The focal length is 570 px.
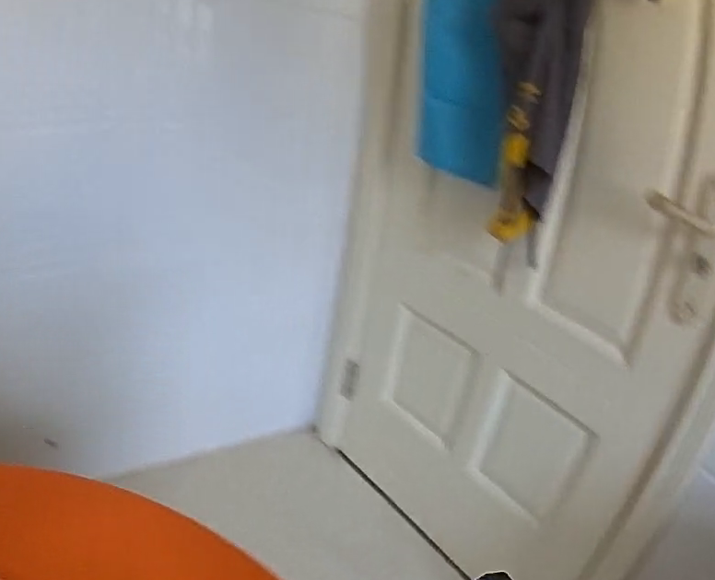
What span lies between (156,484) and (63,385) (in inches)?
15.00

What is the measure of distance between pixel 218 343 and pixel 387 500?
0.63 m

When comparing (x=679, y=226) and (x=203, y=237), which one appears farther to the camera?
(x=203, y=237)

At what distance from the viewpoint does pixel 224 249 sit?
132.2 cm

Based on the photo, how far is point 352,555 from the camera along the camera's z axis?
1.28m

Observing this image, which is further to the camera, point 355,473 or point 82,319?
point 355,473

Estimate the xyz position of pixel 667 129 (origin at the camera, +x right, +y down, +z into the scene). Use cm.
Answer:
(59.2, -31.3, 93.8)

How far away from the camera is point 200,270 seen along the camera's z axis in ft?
4.27

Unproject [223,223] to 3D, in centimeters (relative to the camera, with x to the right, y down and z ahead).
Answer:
(-30.3, -15.7, 129.7)

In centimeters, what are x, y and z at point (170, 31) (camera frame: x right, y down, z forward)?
(-34.5, -54.1, 104.9)

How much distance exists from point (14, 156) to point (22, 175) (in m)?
0.04

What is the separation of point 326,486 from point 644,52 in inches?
51.42

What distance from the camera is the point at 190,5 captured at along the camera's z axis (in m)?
1.05

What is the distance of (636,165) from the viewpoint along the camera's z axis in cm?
100.1

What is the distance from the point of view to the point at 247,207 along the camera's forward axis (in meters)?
1.32

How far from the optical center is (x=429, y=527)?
1543 millimetres

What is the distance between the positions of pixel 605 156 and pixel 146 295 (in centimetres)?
103.0

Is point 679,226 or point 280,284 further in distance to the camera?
point 280,284

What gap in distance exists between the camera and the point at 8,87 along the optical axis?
88.3cm

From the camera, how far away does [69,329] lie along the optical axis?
1139 mm

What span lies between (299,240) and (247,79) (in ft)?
1.43
